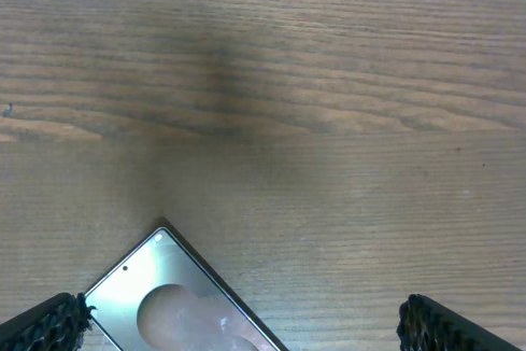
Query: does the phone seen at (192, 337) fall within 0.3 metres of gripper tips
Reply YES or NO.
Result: YES
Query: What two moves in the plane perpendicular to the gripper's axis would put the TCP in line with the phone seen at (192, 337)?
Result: 0.035 metres left, 0.124 metres down
